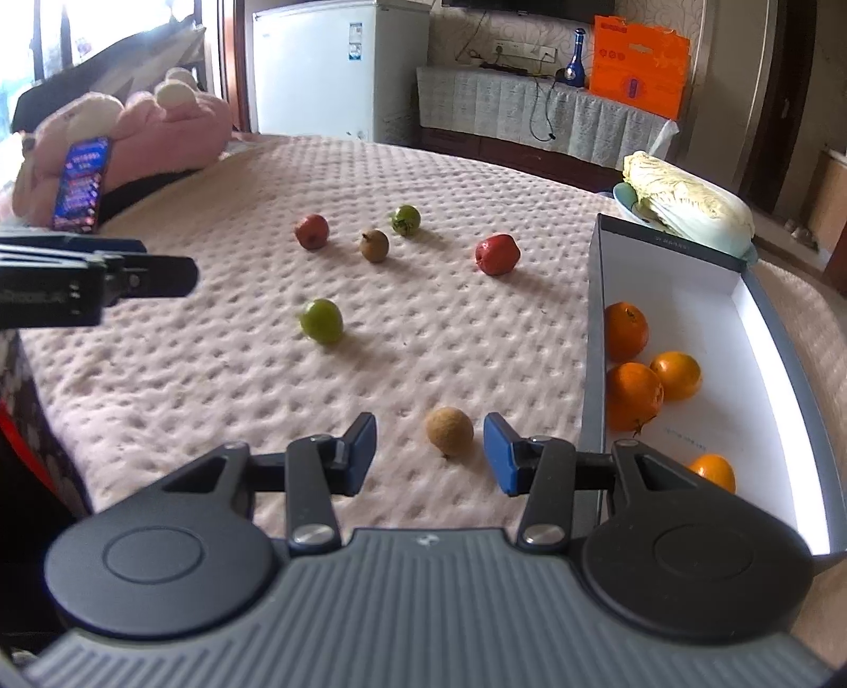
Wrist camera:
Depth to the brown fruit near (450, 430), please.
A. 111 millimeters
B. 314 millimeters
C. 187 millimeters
C
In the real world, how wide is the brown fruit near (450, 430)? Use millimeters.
24 millimeters
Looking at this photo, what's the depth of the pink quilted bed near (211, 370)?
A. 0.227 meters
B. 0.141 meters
A
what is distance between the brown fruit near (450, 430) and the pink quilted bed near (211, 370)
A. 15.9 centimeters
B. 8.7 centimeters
A
